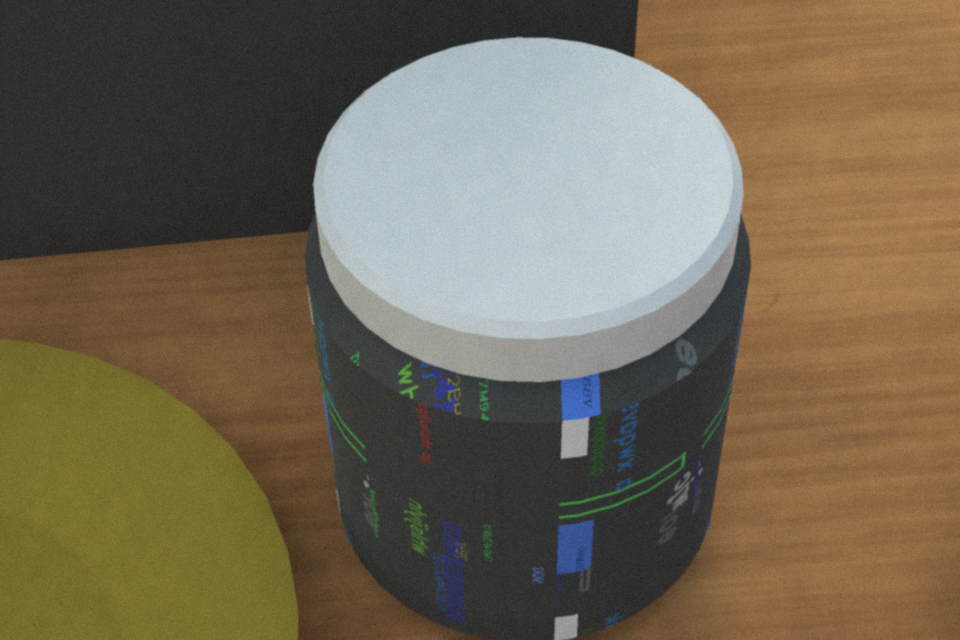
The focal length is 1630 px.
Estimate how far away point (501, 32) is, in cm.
37.3
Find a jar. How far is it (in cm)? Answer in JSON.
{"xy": [527, 331], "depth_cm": 26.3}
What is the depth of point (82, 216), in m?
0.401
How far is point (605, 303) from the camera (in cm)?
26.5
